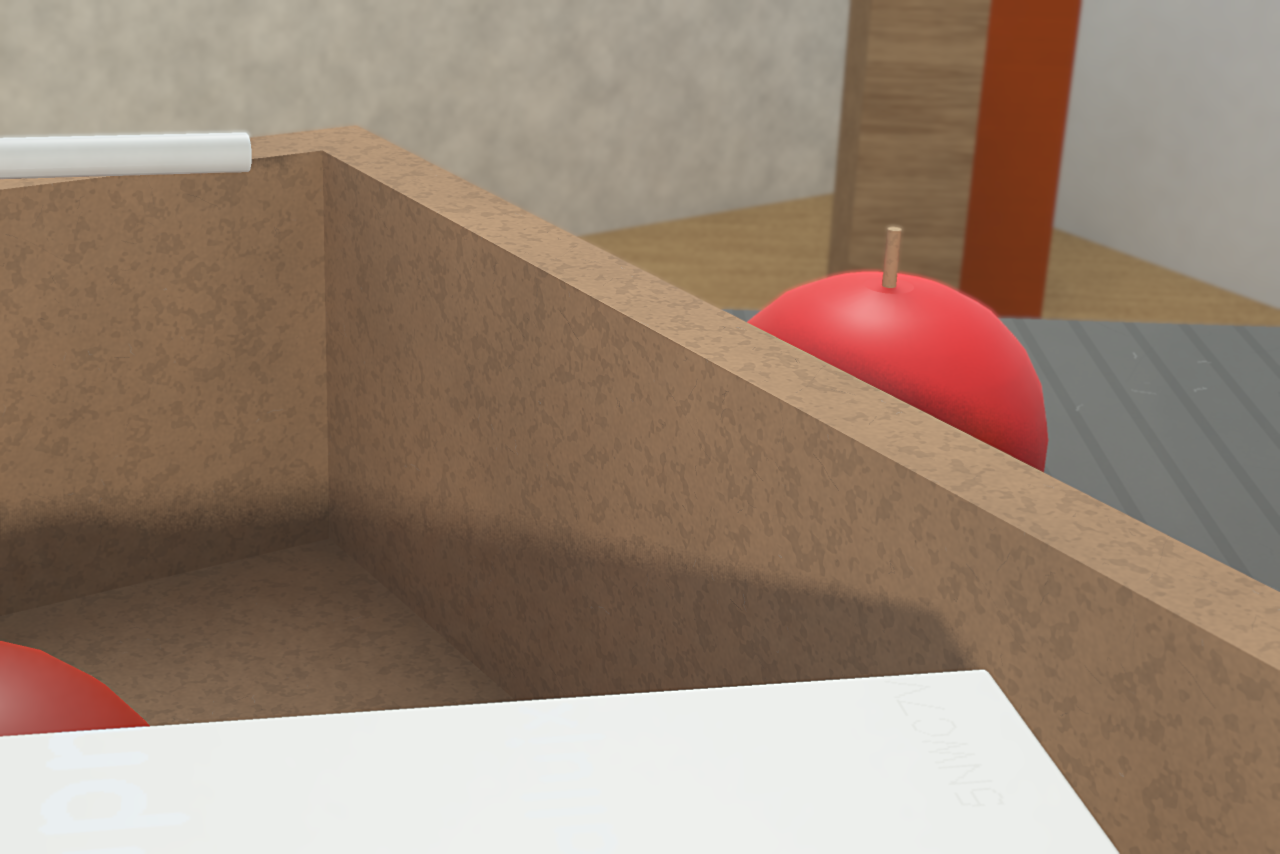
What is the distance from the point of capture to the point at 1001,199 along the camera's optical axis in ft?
9.680

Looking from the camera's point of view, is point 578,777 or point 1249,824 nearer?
point 578,777

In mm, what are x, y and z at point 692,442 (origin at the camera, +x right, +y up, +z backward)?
(7, -2, -256)

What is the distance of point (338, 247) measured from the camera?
1.097 ft

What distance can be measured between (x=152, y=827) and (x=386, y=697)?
15.2cm

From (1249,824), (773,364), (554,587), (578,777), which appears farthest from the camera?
(554,587)

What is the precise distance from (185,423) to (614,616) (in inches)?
3.75

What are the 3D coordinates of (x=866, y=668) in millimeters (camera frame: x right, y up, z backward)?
(27, -28, -235)

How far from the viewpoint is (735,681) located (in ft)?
0.848

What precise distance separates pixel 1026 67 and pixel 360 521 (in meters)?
2.653

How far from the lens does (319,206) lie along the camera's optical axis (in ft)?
1.102

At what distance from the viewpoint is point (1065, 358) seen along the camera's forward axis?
0.472m

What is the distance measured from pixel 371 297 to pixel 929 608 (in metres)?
0.136

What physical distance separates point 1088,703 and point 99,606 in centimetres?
18.7

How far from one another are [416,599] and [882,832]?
0.181m

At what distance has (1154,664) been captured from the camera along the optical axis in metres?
0.196

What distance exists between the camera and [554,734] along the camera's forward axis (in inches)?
6.87

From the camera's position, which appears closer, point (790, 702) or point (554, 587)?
point (790, 702)

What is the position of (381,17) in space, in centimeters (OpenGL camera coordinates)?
(-42.0, 66.5, -323.8)

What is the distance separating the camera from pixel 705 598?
26.1 cm

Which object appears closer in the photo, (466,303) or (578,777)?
(578,777)

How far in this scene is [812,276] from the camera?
347.0 centimetres

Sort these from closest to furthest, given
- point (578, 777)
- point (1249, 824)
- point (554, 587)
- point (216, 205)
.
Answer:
point (578, 777)
point (1249, 824)
point (554, 587)
point (216, 205)
